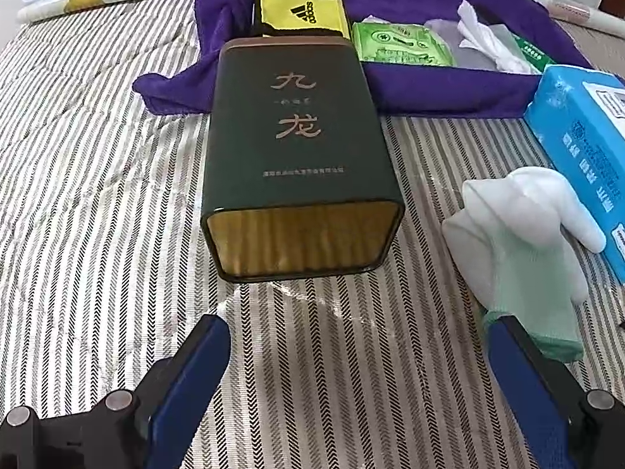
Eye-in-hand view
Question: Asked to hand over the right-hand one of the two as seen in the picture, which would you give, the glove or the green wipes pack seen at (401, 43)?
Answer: The glove.

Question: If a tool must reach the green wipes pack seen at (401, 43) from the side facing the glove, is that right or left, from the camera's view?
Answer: Right.

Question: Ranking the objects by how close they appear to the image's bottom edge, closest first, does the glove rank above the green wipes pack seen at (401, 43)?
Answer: Yes.

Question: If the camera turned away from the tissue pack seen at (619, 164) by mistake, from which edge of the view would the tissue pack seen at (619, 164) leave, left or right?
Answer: Right.

